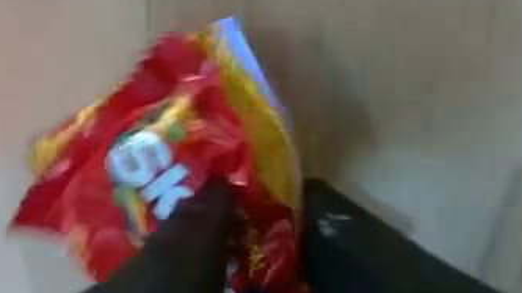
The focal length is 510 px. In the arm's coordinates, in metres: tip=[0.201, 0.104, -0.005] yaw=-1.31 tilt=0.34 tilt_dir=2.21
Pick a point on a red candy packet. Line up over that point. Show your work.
Red candy packet: pixel (130, 157)
Spot straight below the gripper: (269, 205)
Gap right in the picture: about -0.025 m
Gap up in the picture: about 0.016 m
Picture right, in the arm's axes = (cos(yaw), sin(yaw)) = (cos(-1.31), sin(-1.31)) = (0.258, -0.966)
Picture up, in the arm's axes = (-sin(yaw), cos(yaw)) = (0.966, 0.258)
Move = gap right * picture right + gap up * picture up = -0.025 * (0.258, -0.966) + 0.016 * (0.966, 0.258) = (0.009, 0.028) m
Target = tip + move = (0.201, 0.104) + (0.009, 0.028) = (0.210, 0.132) m
Length of the move = sqrt(0.009^2 + 0.028^2) = 0.029 m
Lined up already (within 0.02 m)? 0.029 >= 0.02, so no
